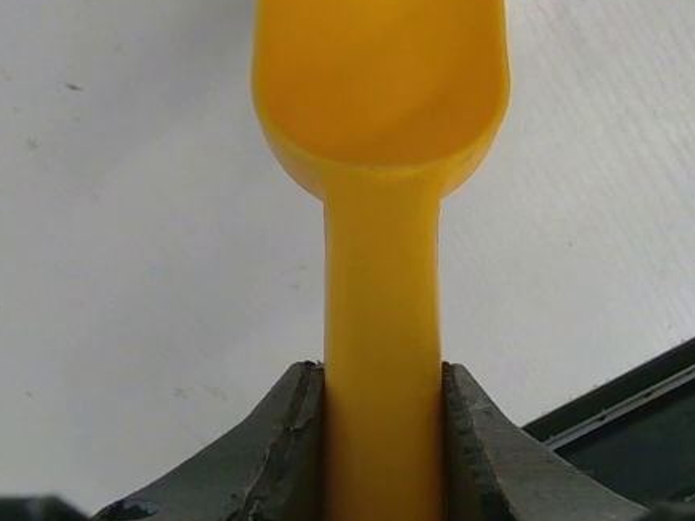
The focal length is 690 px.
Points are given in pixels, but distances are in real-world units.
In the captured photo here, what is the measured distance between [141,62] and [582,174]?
0.658 feet

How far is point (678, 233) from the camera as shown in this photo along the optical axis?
31.9 centimetres

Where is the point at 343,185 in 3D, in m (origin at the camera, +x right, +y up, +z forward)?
(-0.001, 0.015, 0.139)

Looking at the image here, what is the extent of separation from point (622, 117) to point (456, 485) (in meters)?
0.246

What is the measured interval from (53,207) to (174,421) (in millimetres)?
131

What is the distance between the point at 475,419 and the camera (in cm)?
10.4

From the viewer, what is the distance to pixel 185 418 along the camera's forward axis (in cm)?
38.5

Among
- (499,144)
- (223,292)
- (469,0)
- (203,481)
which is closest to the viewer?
(203,481)

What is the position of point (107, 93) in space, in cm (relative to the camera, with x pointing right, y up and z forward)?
(-10.4, 7.3, 31.4)

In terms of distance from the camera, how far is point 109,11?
299mm

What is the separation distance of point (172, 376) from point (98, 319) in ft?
0.159

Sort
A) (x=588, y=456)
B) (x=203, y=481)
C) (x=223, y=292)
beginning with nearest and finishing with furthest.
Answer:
(x=203, y=481) < (x=223, y=292) < (x=588, y=456)

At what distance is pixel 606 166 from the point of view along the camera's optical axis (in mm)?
308

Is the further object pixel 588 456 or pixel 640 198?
pixel 588 456

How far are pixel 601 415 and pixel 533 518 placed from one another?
32.9 centimetres

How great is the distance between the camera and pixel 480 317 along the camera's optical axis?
0.345 metres

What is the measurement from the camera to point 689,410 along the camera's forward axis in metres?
0.362

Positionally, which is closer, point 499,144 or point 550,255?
point 499,144

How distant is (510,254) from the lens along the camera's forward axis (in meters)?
0.329

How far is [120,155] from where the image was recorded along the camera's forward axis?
32.5 cm

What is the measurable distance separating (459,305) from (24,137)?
21.7 cm

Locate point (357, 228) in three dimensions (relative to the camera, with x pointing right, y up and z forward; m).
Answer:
(0.002, 0.006, 0.135)
